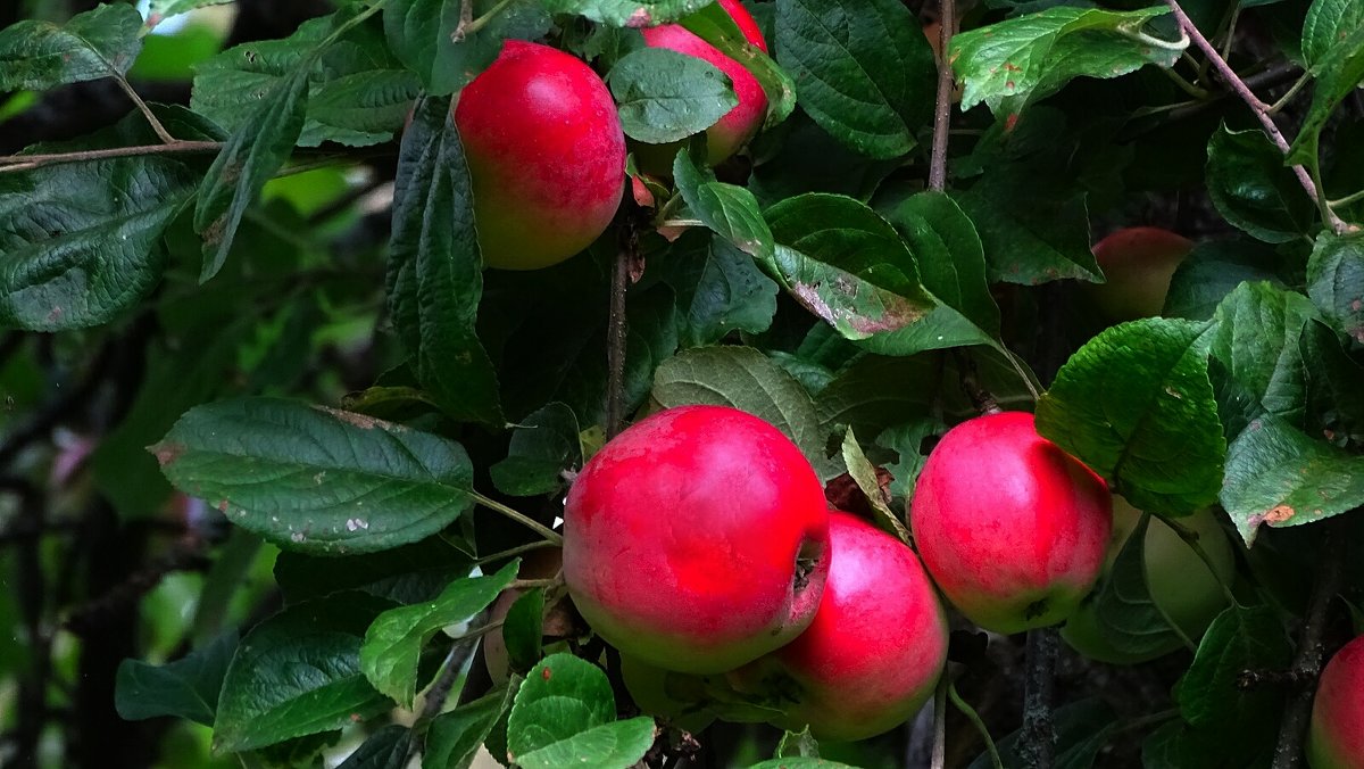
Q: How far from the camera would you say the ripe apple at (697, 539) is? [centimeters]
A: That's 48.8 cm.
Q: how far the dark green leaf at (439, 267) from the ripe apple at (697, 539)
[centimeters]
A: approx 10.0 cm
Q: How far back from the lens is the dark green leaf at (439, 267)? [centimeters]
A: 51.9 cm from the camera.
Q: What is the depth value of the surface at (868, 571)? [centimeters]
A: Close to 52.9 cm.
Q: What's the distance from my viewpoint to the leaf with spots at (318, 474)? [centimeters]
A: 53.8 cm from the camera.
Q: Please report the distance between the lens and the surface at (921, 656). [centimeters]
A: 53.2 cm or so.
